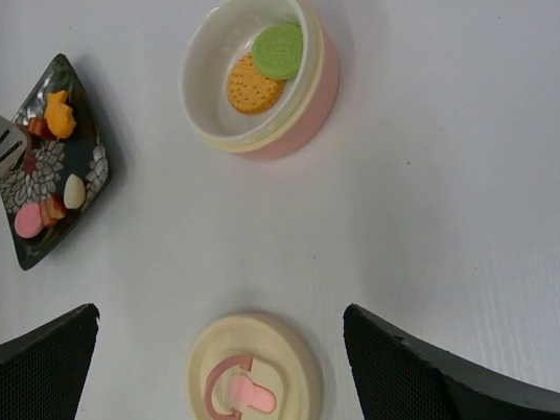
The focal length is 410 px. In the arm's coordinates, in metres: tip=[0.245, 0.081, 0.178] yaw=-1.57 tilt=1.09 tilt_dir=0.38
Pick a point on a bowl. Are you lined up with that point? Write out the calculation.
Bowl: at (317, 99)
Where the gripper would land if lowered vertically: (358, 303)
Gap right in the picture ≈ -0.014 m
Gap up in the picture ≈ 0.138 m
Picture right, in the arm's axes = (cos(yaw), sin(yaw)) = (cos(-1.57), sin(-1.57)) = (0.001, -1.000)
Picture up, in the arm's axes = (-sin(yaw), cos(yaw)) = (1.000, 0.001)
Move = gap right * picture right + gap up * picture up = -0.014 * (0.001, -1.000) + 0.138 * (1.000, 0.001) = (0.138, 0.014) m
Goal = tip + move = (0.245, 0.081) + (0.138, 0.014) = (0.383, 0.095) m
Length of the move = sqrt(0.138^2 + 0.014^2) = 0.139 m
Lined up (within 0.02 m)? 0.139 >= 0.02, so no
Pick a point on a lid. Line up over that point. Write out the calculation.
Lid: at (254, 387)
Where the gripper would land if lowered vertically: (358, 303)
Gap right in the picture ≈ -0.075 m
Gap up in the picture ≈ -0.064 m
Picture right, in the arm's axes = (cos(yaw), sin(yaw)) = (cos(-1.57), sin(-1.57)) = (0.001, -1.000)
Picture up, in the arm's axes = (-sin(yaw), cos(yaw)) = (1.000, 0.001)
Move = gap right * picture right + gap up * picture up = -0.075 * (0.001, -1.000) + (-0.064) * (1.000, 0.001) = (-0.064, 0.075) m
Goal = tip + move = (0.245, 0.081) + (-0.064, 0.075) = (0.181, 0.156) m
Length of the move = sqrt((-0.064)^2 + 0.075^2) = 0.099 m
Lined up to begin with (within 0.02 m)? 0.099 >= 0.02, so no
